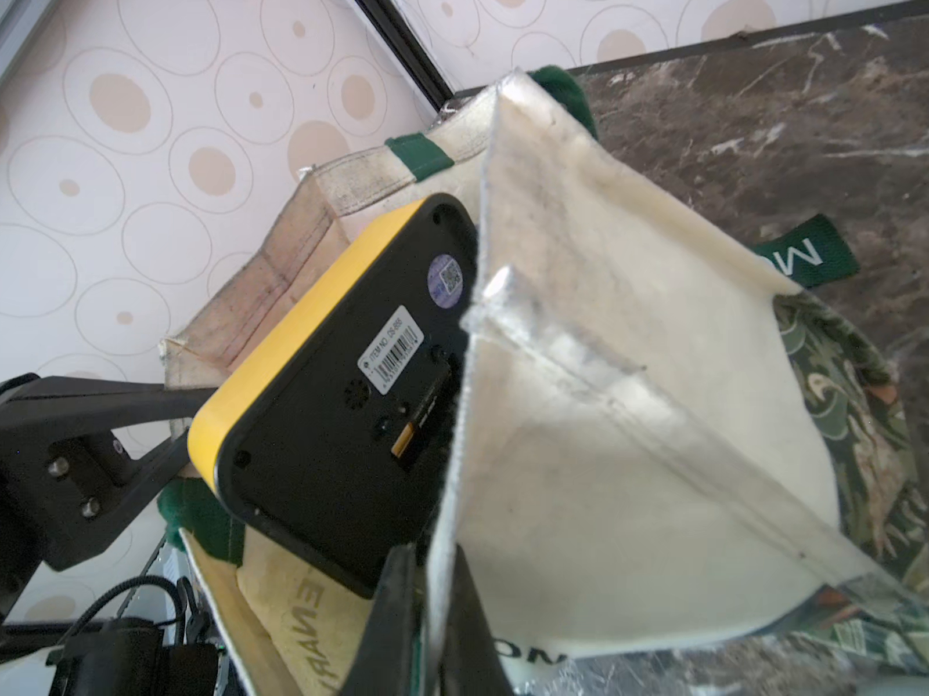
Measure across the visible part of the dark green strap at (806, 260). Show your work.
True size ~ 3.7 cm
Opposite edges: (791, 230), (819, 285)
Size in the image = sqrt((819 - 791)**2 + (285 - 230)**2) = 62 px
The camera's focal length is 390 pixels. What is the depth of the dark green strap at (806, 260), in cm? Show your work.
Distance from the camera = focal length * true size / size in the image = 390 * 3.7 / 62 = 23.3 cm
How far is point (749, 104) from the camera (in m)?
0.30
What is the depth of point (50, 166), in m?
0.45
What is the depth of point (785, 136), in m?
0.28
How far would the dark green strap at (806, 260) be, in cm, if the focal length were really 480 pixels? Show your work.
Distance from the camera = focal length * true size / size in the image = 480 * 3.7 / 62 = 28.6 cm
